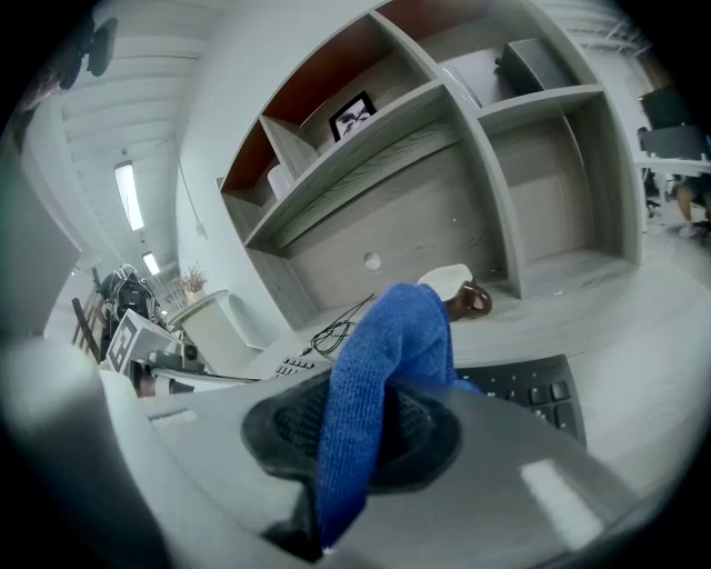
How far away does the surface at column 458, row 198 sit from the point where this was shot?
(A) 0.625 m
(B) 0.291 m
(B)

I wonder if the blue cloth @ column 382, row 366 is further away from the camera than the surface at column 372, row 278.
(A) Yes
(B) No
(B)

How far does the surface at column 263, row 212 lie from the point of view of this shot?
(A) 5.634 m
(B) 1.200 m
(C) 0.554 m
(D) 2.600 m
(C)

